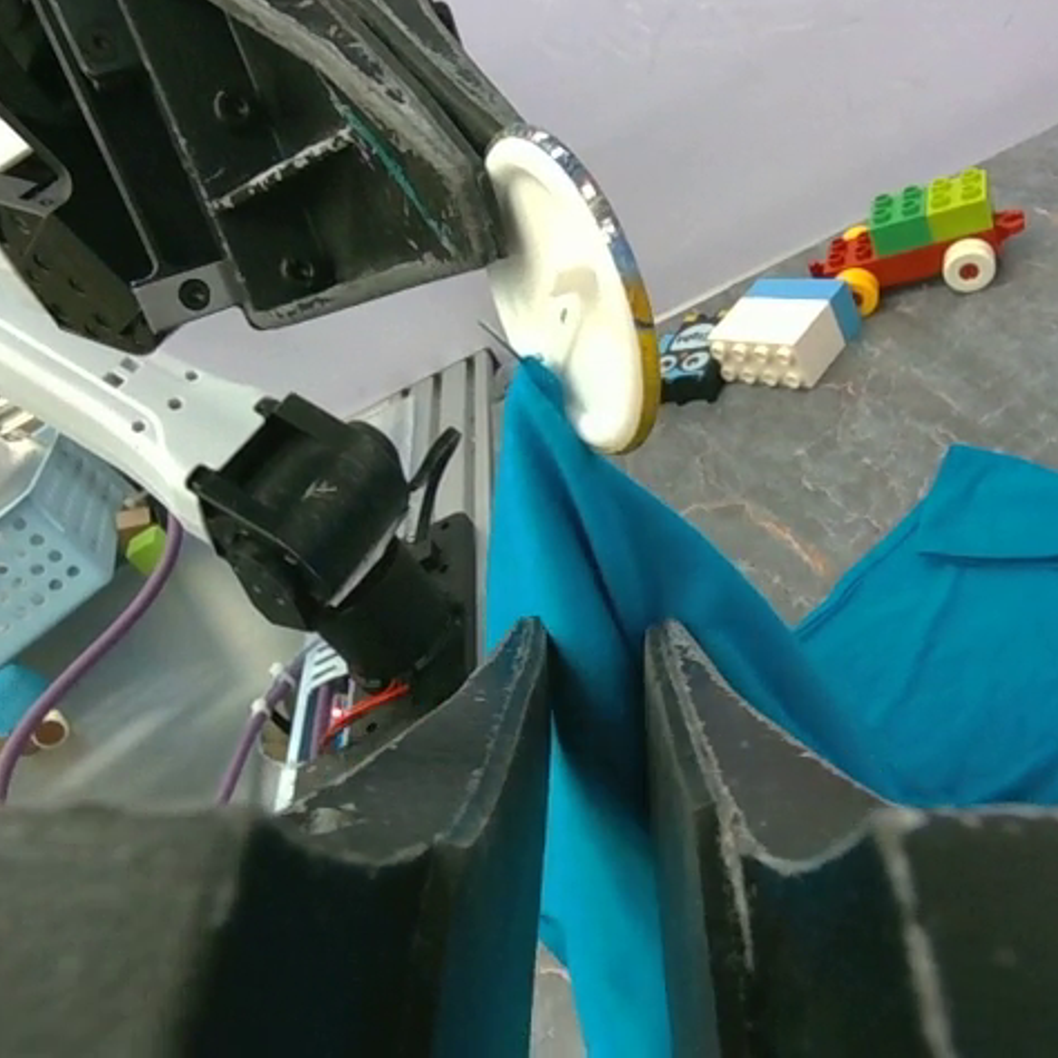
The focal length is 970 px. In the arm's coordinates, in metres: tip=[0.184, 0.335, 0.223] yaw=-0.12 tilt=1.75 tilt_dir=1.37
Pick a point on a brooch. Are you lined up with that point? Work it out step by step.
Brooch: pixel (570, 289)
Going straight down, the gripper lands at: (596, 633)
Offset right in the picture ≈ 0.019 m (measured parallel to the ground, though from here the point appears left of the landing spot)
Offset up in the picture ≈ 0.005 m
Picture right, in the arm's axes = (cos(yaw), sin(yaw)) = (cos(-0.12), sin(-0.12)) = (0.993, -0.120)
Picture up, in the arm's axes = (-sin(yaw), cos(yaw)) = (0.120, 0.993)
Move = offset right * picture right + offset up * picture up = 0.019 * (0.993, -0.120) + 0.005 * (0.120, 0.993) = (0.019, 0.003) m
Target = tip + move = (0.184, 0.335) + (0.019, 0.003) = (0.203, 0.338) m
Distance to move = sqrt(0.019^2 + 0.003^2) = 0.019 m
Lined up (within 0.02 m)? 0.019 < 0.02, so yes
